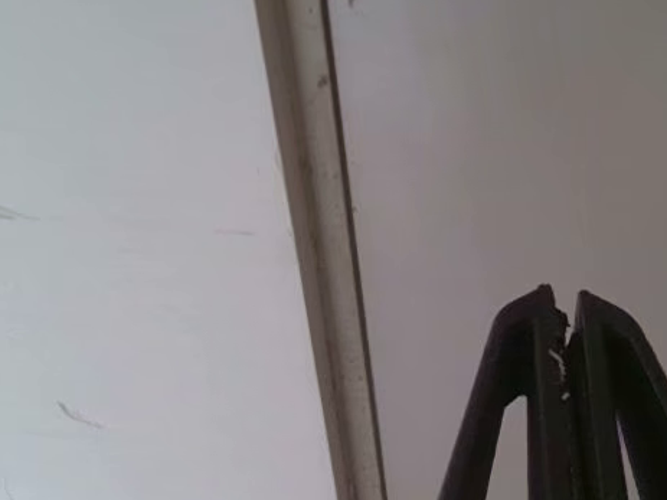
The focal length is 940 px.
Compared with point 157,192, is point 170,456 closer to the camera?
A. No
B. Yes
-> A
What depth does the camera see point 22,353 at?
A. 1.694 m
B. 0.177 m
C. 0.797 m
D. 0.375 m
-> C
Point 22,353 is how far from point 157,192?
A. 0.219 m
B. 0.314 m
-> A
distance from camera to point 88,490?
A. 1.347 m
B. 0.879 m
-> B
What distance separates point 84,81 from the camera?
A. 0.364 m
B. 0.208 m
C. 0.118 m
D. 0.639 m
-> D
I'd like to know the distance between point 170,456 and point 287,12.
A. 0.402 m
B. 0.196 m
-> A
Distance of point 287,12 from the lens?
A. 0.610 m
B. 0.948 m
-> A
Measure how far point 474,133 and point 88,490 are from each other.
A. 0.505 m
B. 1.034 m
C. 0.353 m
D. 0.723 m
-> A
